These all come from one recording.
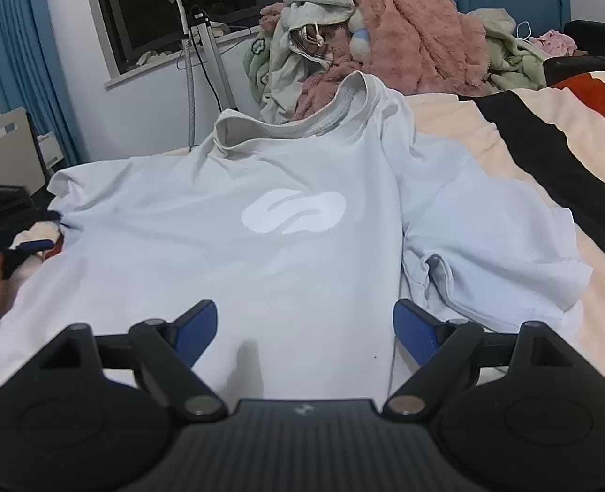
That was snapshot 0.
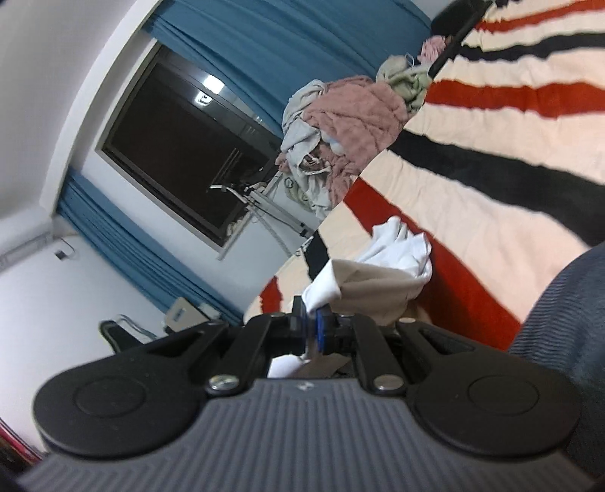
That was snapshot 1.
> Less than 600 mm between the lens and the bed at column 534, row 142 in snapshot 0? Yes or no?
Yes
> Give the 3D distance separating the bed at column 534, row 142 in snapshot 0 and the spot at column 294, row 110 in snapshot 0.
829 mm
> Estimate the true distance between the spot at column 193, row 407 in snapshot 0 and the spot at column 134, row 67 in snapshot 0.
1807 mm
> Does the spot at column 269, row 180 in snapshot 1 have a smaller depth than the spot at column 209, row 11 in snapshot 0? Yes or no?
No
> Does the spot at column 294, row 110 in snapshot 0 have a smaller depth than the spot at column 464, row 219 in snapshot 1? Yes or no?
No
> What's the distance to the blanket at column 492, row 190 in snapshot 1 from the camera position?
339 mm
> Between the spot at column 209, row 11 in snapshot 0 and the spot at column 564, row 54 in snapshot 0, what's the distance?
1606 mm
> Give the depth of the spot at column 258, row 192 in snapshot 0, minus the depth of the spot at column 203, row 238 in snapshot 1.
-1711 mm
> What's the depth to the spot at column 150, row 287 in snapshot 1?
2022 mm
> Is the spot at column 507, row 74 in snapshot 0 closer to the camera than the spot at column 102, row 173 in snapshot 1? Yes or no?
Yes
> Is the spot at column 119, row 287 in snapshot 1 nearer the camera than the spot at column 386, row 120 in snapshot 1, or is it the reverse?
The spot at column 386, row 120 in snapshot 1
